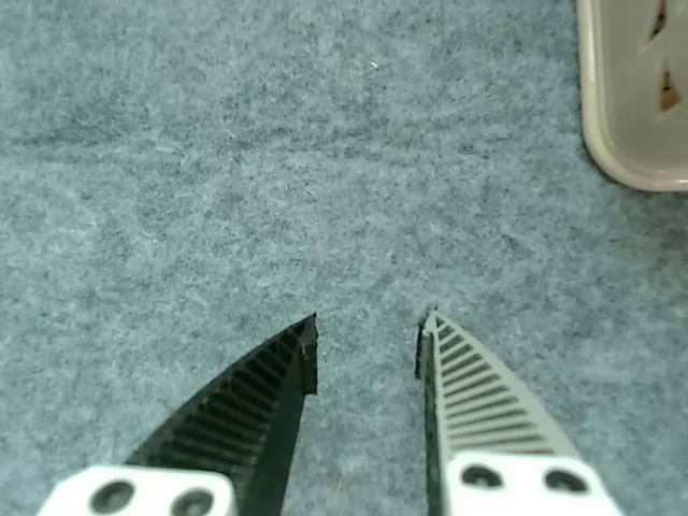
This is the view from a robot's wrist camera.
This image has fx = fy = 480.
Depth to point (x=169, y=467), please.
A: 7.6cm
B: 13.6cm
A: 7.6cm

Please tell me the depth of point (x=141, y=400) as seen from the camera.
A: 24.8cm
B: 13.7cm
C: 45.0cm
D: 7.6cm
B: 13.7cm

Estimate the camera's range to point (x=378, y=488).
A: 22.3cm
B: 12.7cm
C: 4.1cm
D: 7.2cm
B: 12.7cm

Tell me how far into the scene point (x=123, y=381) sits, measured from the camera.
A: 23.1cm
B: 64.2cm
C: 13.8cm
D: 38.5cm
C: 13.8cm

